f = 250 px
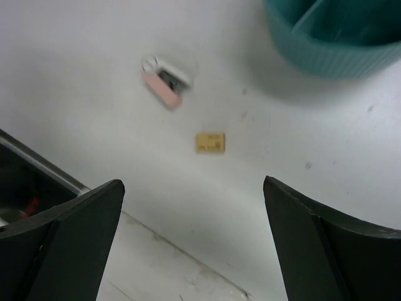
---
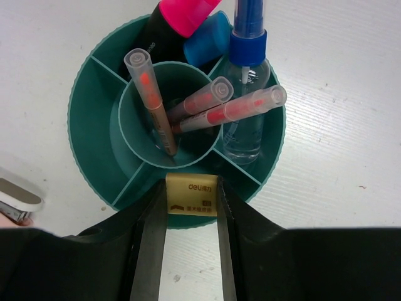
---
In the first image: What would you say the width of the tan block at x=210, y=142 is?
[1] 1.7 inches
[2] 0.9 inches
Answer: 2
